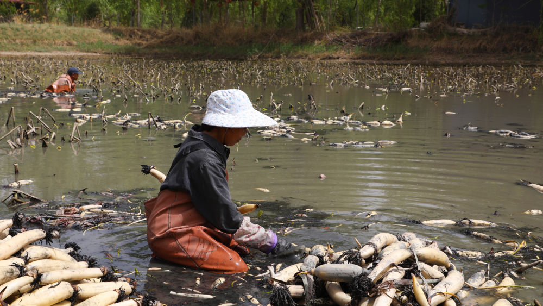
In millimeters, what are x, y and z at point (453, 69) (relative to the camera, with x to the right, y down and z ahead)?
(8076, -3718, 22766)

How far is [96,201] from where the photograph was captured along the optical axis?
5695 millimetres

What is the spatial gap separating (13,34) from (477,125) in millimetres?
32888

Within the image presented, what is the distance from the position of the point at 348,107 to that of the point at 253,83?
6.58 m

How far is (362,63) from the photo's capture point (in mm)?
27703

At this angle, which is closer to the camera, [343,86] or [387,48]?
[343,86]

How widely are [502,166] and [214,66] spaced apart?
62.4ft

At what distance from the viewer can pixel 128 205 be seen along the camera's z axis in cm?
559

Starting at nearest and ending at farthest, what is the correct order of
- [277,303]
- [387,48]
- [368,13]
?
[277,303]
[387,48]
[368,13]

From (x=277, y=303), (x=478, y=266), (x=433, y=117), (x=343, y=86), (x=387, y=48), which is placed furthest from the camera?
(x=387, y=48)

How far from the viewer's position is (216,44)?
116 feet

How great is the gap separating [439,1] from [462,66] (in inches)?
527

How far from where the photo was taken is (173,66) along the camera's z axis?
2317 centimetres

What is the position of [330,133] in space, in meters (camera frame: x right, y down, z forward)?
(1.14, -0.37, 9.80)

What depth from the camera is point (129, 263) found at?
13.3 feet

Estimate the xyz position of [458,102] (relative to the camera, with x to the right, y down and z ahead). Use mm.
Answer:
(5094, -1379, 13984)

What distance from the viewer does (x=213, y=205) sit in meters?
3.60

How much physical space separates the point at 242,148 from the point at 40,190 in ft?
11.2

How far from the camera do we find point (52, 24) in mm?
39281

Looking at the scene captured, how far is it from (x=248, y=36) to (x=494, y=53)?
1576cm

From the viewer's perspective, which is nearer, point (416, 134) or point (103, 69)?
point (416, 134)

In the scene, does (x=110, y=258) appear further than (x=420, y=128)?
No

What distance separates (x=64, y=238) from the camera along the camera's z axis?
4535mm
